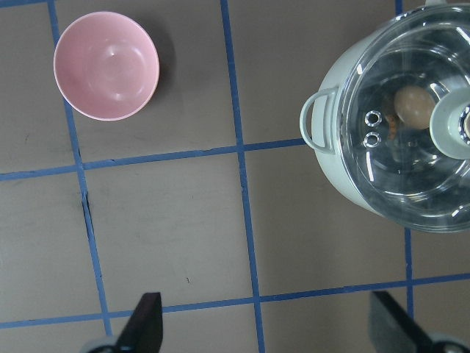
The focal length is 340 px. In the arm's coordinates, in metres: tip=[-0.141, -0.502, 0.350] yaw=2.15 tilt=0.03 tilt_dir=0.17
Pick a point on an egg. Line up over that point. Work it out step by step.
Egg: pixel (413, 103)
Going straight down, the gripper lands at: (247, 185)
Error right in the image ≈ 0.201 m
Error up in the image ≈ 0.112 m
Image right, in the arm's axes = (cos(yaw), sin(yaw)) = (cos(2.15), sin(2.15)) = (-0.547, 0.837)
Image up, in the arm's axes = (-sin(yaw), cos(yaw)) = (-0.837, -0.547)
Move = error right × image right + error up × image up = 0.201 × (-0.547, 0.837) + 0.112 × (-0.837, -0.547) = (-0.204, 0.107) m
Target = tip + move = (-0.141, -0.502) + (-0.204, 0.107) = (-0.345, -0.395) m
Length of the move = √((-0.204)² + 0.107²) = 0.230 m
Lined up already (within 0.02 m)? 0.230 ≥ 0.02, so no
